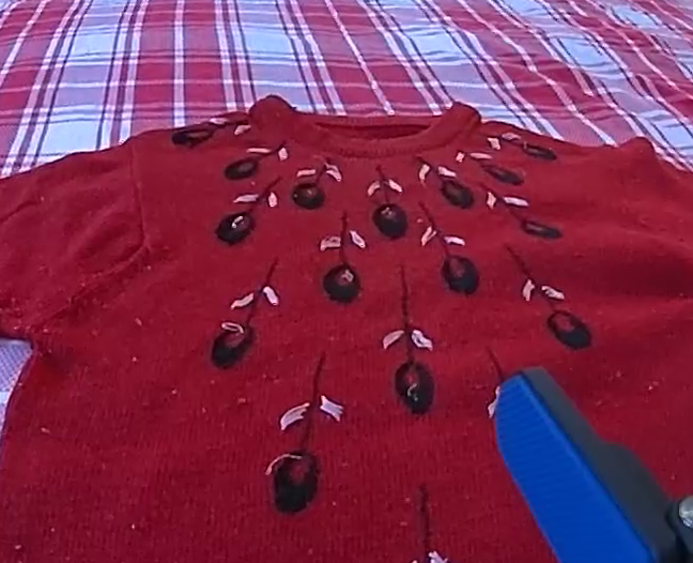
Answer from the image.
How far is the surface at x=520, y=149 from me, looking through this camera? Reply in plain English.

Maybe 452 millimeters.

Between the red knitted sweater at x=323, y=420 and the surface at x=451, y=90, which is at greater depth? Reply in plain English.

The surface at x=451, y=90 is more distant.

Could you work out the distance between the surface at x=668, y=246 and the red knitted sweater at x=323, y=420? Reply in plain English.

Straight line: 221 millimeters.

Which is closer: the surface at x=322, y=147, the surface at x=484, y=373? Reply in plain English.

The surface at x=484, y=373, by the look of it.

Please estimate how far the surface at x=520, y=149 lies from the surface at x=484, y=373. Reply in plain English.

approx 215 millimeters

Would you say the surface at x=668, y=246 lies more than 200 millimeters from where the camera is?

Yes

